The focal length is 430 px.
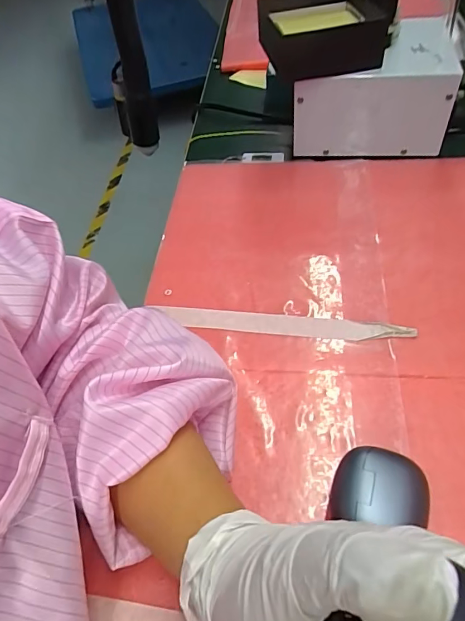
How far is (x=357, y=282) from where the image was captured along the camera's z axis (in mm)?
361

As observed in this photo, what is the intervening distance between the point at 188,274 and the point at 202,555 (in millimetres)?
255

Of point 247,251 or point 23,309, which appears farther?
point 247,251

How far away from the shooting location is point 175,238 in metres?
0.424

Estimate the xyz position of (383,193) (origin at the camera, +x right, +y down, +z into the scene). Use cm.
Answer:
(15.1, -11.6, 43.2)

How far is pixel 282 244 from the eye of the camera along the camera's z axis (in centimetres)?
40.0

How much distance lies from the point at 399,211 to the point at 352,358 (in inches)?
7.06

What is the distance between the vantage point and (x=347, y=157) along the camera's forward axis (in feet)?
1.539

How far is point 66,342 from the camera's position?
0.255 m

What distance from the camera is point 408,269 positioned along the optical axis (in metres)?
0.368

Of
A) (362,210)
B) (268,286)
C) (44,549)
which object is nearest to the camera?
(44,549)

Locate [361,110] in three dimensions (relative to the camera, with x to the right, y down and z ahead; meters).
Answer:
(0.127, -0.196, 0.430)

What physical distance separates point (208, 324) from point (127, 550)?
17.2 centimetres

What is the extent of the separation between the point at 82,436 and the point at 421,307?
0.265 meters

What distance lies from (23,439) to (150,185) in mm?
1949

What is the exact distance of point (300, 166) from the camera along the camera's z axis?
472 millimetres

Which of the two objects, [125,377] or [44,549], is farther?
[125,377]

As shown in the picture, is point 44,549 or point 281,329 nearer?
point 44,549

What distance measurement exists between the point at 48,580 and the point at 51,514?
0.085ft

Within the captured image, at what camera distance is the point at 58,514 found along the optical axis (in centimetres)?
18.5

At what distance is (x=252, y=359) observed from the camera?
1.055 feet

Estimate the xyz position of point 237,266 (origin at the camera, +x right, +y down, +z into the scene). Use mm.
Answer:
(4, -38, 383)

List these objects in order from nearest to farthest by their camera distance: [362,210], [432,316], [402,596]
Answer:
[402,596] → [432,316] → [362,210]
